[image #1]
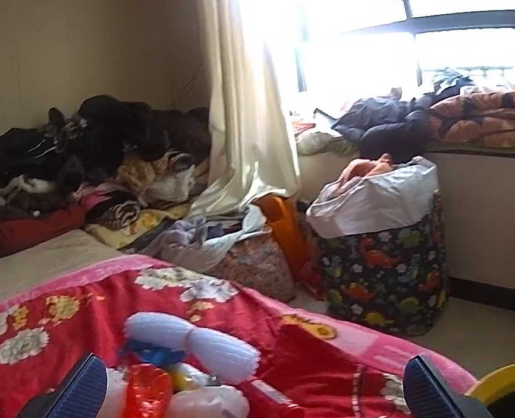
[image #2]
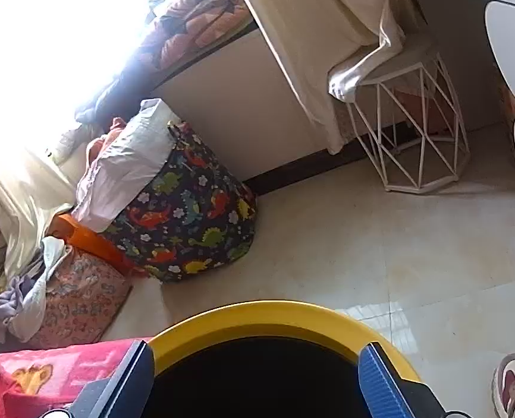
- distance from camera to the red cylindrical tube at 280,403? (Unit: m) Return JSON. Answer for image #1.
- {"value_m": 0.29}
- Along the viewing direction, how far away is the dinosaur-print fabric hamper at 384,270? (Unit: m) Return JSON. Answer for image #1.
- {"value_m": 1.19}
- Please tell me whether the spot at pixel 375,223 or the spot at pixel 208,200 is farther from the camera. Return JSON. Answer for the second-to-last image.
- {"value": "spot at pixel 208,200"}
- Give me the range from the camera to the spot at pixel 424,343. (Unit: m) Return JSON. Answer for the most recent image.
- {"value_m": 0.69}
